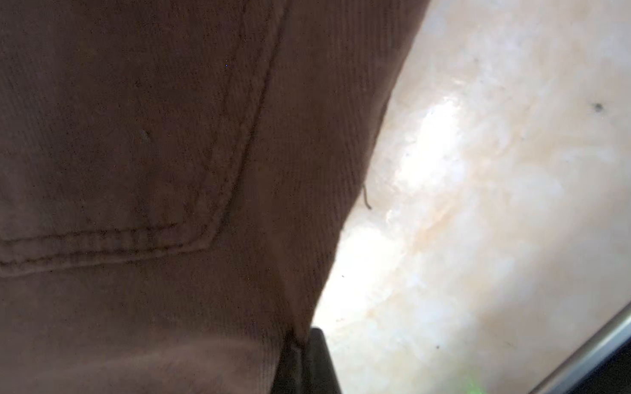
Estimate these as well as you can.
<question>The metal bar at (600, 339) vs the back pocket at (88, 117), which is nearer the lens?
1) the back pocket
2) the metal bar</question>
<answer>1</answer>
